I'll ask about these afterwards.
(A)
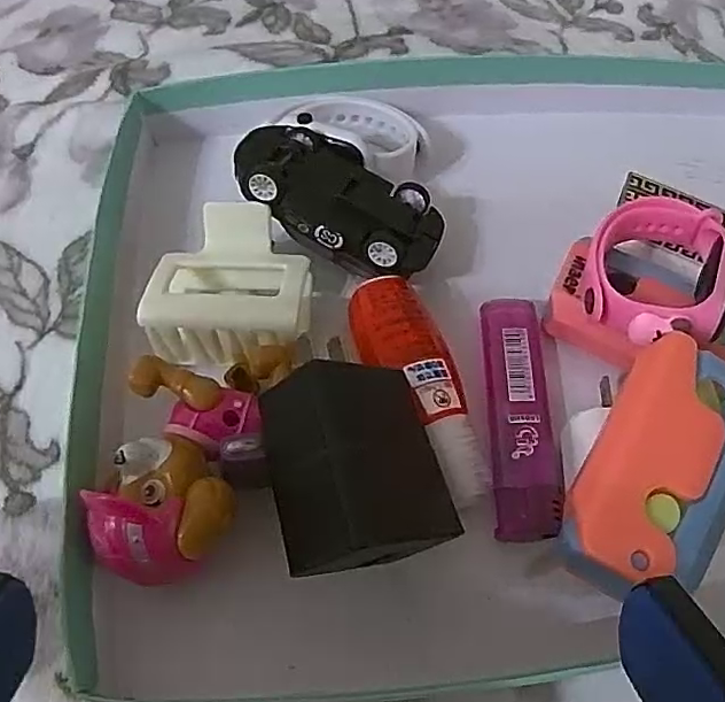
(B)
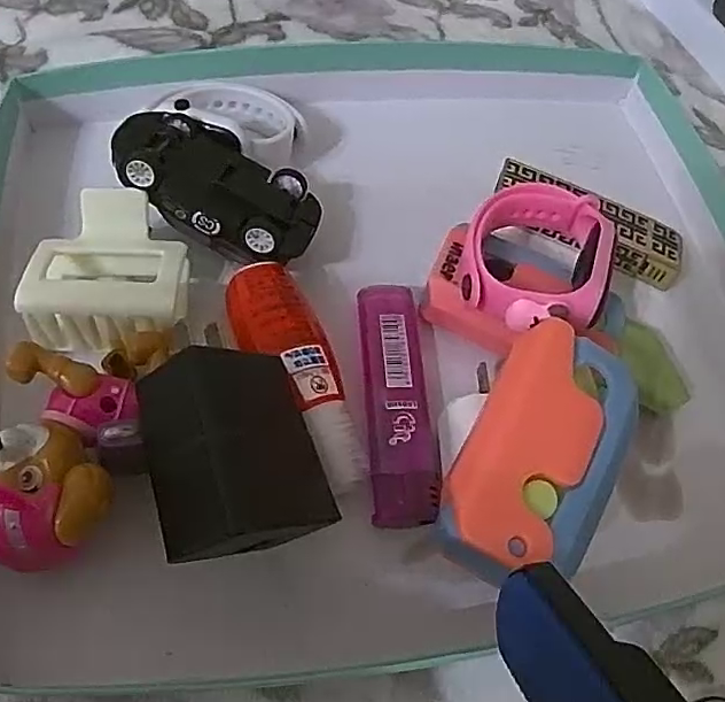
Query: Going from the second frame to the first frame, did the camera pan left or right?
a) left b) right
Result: a
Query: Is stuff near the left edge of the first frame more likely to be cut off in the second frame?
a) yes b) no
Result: a
